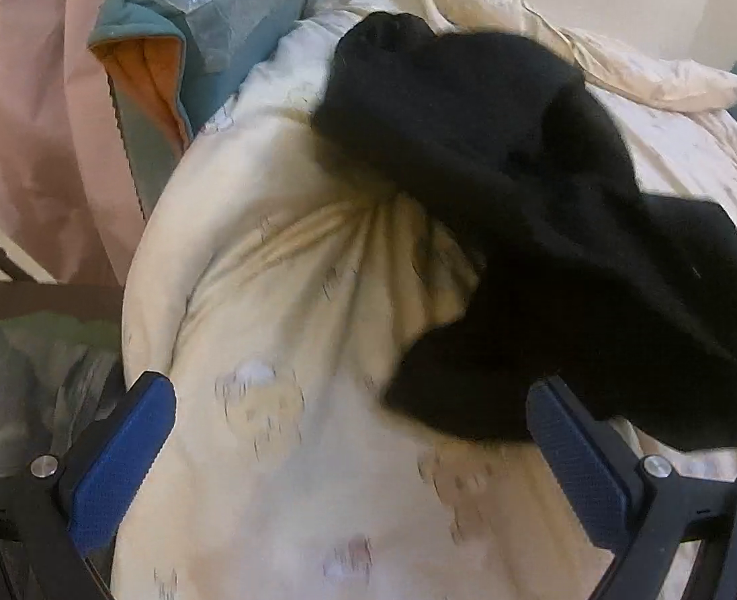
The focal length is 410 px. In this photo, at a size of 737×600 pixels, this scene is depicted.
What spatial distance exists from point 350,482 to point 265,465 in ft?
0.159

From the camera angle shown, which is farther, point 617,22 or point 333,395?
point 617,22

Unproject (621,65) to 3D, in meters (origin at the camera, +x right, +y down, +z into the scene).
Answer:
(0.562, -0.489, 0.670)

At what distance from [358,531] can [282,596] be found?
56 millimetres

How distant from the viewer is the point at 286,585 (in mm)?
174

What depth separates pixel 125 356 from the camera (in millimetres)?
246

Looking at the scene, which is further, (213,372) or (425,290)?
(425,290)

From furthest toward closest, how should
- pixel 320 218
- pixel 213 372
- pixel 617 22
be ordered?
pixel 617 22, pixel 320 218, pixel 213 372

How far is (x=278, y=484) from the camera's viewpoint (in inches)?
8.02

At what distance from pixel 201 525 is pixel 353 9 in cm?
63.7

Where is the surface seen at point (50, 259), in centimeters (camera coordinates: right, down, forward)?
(-49.5, -5.0, 50.4)

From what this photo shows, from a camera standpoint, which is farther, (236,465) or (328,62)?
(328,62)

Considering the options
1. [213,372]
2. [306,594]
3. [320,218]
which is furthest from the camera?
[320,218]

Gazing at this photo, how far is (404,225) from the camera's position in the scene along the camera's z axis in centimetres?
32.7

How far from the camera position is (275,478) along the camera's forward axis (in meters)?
0.205

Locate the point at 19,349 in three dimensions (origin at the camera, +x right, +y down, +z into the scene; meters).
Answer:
(-0.236, 0.041, 0.207)

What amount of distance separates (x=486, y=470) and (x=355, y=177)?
22.7 cm

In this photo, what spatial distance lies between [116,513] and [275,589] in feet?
0.470

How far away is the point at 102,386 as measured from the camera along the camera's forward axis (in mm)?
226

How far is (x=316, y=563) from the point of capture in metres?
0.186

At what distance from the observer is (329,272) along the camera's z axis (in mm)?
287

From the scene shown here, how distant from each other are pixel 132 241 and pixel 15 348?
0.227 metres

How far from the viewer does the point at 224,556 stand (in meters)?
0.175
